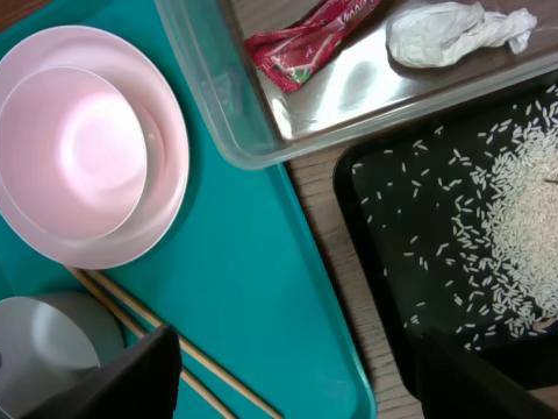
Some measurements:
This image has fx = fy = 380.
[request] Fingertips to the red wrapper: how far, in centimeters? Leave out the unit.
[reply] 21.5
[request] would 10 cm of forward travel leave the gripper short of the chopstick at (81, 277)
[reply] Yes
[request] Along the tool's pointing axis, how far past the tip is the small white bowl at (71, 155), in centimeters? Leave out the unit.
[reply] 22.5
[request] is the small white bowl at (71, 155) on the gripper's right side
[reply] No
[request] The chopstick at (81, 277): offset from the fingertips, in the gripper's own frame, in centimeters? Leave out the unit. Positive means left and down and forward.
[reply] [+18.8, +11.9, +19.8]
